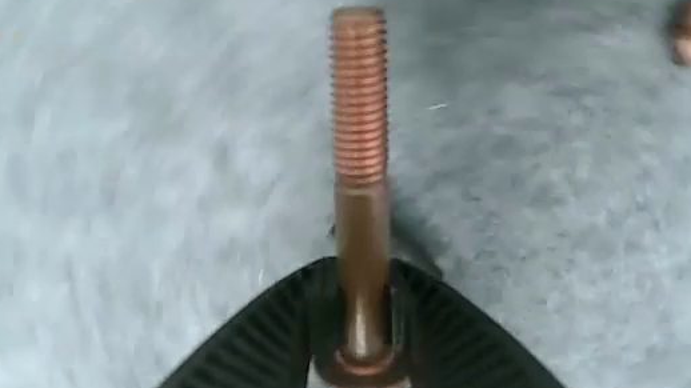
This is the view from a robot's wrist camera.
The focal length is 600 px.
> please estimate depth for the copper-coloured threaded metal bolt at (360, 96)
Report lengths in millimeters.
Measured from the camera, the copper-coloured threaded metal bolt at (360, 96) is 107mm away.
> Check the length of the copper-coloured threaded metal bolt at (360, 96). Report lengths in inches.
The span of the copper-coloured threaded metal bolt at (360, 96) along its longest direction is 2.6in.
